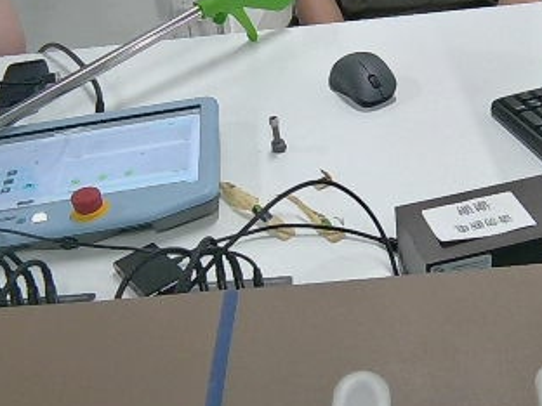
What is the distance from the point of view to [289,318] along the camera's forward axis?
1.743ft

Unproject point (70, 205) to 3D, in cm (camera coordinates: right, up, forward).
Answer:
(-19.7, -0.2, 80.8)

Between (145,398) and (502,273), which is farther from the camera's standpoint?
(502,273)

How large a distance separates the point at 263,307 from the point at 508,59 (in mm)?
611

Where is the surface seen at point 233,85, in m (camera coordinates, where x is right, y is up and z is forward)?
(-0.049, 0.154, 1.051)

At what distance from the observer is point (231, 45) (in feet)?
3.795

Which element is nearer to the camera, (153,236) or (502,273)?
(502,273)

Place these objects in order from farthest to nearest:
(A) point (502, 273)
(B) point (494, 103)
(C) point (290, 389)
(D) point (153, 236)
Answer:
(B) point (494, 103), (D) point (153, 236), (A) point (502, 273), (C) point (290, 389)

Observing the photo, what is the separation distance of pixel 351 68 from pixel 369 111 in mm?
68

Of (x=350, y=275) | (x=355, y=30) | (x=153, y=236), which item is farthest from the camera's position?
(x=355, y=30)

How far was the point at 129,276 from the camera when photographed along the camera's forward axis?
0.631m

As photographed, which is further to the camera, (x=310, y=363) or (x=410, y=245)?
(x=410, y=245)

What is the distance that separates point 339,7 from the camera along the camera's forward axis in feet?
4.760

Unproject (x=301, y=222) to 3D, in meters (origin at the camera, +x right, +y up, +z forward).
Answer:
(0.030, -0.019, 0.779)

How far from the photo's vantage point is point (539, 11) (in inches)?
43.75

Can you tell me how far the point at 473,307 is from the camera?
514mm

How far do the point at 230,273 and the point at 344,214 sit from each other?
0.151 metres

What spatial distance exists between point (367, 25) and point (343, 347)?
2.446 feet

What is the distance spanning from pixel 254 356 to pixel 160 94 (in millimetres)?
610

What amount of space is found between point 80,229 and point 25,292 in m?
0.086

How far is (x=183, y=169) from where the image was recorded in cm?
84.1

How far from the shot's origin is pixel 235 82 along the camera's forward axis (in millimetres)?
1055

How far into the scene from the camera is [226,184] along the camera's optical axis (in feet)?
2.754
